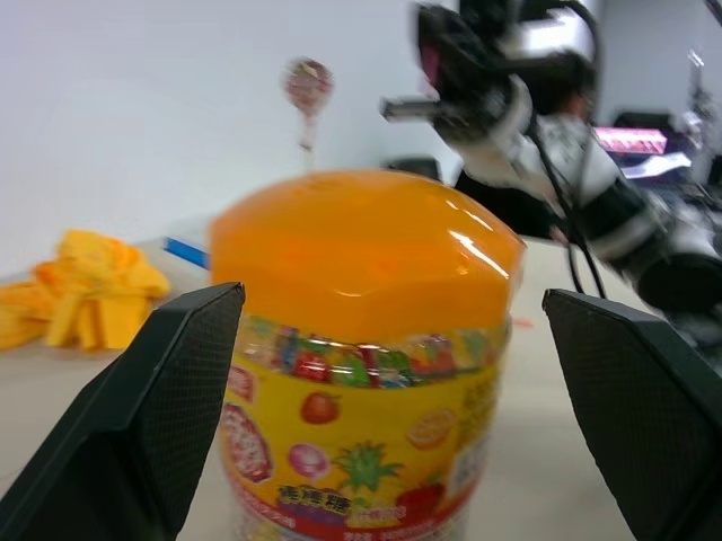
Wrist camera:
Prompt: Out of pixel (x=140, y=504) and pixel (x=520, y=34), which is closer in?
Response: pixel (x=140, y=504)

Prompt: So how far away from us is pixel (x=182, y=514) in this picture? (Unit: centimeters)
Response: 6.8

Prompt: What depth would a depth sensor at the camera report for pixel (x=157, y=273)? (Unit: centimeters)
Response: 50.1

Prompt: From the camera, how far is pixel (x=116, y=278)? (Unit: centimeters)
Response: 45.9

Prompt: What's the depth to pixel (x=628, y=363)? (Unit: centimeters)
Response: 7.1

